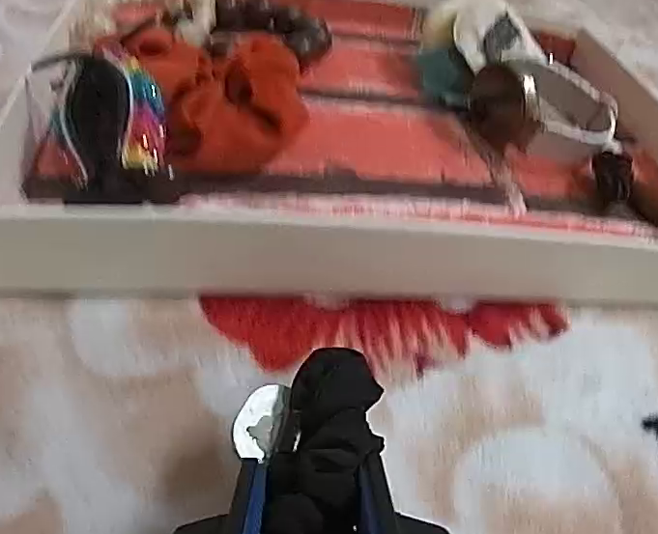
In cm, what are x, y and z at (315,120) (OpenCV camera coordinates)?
(-0.6, -6.8, 27.0)

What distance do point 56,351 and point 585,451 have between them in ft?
0.539

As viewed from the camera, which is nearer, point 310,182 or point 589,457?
point 589,457

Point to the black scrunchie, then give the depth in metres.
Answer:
(325, 476), 0.108 metres

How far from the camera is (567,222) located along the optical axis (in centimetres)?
25.0

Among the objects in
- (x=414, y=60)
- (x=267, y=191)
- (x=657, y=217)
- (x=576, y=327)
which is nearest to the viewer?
(x=576, y=327)

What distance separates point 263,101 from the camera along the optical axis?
0.227m

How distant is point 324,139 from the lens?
0.260 meters

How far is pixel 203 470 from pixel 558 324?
134 mm

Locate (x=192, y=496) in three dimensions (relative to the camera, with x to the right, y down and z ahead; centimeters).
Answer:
(-3.4, 5.8, 14.0)

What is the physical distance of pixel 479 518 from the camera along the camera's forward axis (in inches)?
5.76

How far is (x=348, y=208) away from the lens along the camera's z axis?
0.227 meters

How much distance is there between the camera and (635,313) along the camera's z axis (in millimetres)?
217

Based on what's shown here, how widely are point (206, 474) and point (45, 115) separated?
17.8 cm

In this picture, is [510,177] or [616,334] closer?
[616,334]

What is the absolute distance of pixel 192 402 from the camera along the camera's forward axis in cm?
16.0

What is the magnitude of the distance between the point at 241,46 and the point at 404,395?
0.541ft

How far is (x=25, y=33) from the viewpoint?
31.6 cm
